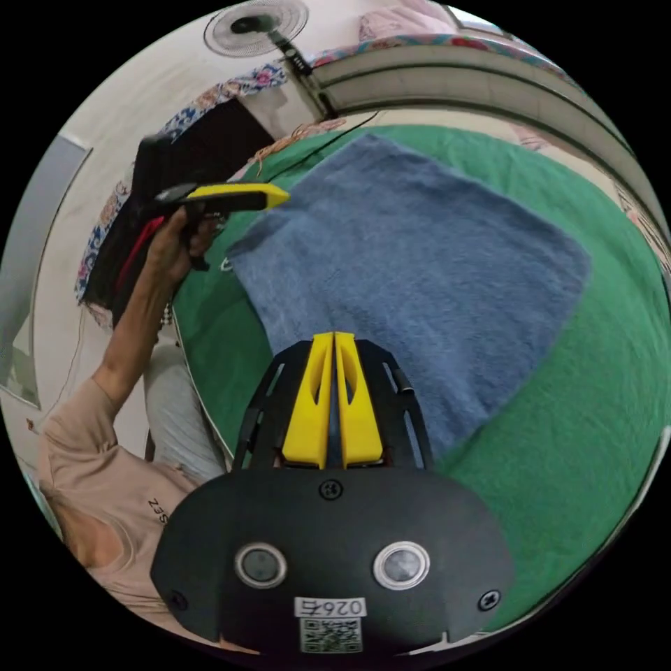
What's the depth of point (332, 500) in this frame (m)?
0.043 metres or so.
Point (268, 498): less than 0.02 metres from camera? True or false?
False.
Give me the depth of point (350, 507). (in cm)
Roughly 4.1 centimetres.
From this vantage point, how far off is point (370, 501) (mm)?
It's about 42 millimetres away.
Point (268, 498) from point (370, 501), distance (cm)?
The distance is about 2.8 centimetres.
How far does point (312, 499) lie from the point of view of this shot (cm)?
Around 4.3 centimetres.
